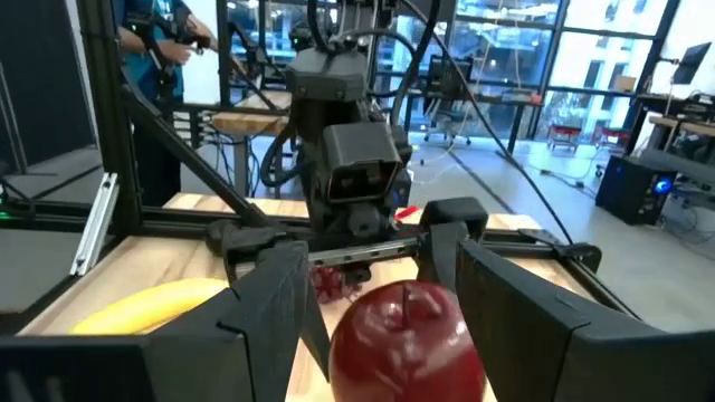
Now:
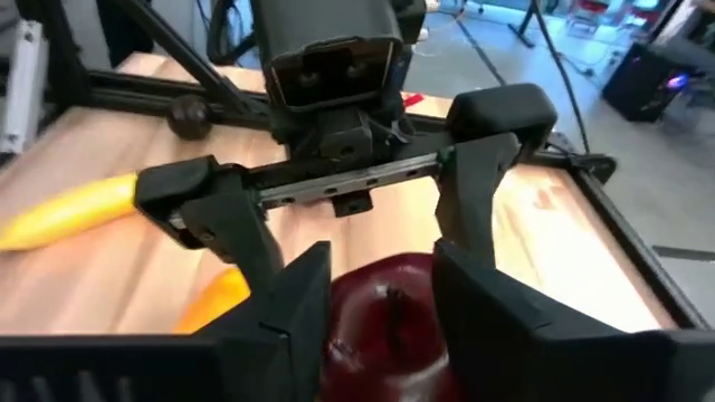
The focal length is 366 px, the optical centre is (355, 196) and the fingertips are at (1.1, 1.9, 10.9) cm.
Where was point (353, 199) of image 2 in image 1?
[359, 270]
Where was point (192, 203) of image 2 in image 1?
[263, 251]
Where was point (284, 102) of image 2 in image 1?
[328, 196]
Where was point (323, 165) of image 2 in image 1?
[345, 239]
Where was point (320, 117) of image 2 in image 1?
[348, 206]
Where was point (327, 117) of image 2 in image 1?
[353, 206]
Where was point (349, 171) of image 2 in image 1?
[360, 245]
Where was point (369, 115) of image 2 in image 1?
[377, 208]
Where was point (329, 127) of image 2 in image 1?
[354, 211]
